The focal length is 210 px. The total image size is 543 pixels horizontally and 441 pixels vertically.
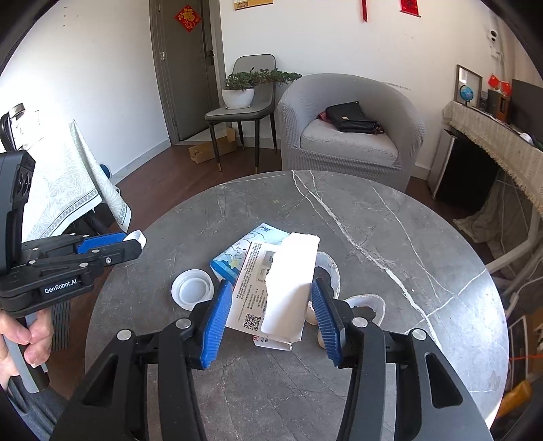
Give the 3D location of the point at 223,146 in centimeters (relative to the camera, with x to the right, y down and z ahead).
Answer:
(-40.0, -68.8, 162.8)

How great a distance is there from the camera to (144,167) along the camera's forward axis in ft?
5.675

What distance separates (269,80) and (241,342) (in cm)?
143.4

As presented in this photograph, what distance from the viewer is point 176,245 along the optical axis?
0.745 feet

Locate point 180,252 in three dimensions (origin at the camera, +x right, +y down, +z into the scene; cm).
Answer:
(-10.2, 2.7, 21.8)

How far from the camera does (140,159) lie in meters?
1.755

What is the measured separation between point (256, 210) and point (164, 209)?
43.64 inches

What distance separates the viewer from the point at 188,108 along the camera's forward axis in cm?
203.7

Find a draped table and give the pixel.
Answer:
(64,190)

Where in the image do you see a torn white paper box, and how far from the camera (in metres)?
(278, 288), 0.122 metres

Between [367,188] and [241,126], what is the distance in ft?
5.021

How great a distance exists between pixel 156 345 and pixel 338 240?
0.655 feet

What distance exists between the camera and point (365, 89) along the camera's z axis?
1.001 m

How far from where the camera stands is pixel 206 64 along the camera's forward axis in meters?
1.931

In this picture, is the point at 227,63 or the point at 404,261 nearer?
the point at 404,261

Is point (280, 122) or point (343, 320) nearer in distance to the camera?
point (343, 320)

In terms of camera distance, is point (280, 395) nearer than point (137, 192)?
Yes

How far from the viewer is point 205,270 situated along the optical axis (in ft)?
0.655

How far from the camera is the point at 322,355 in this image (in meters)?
0.135
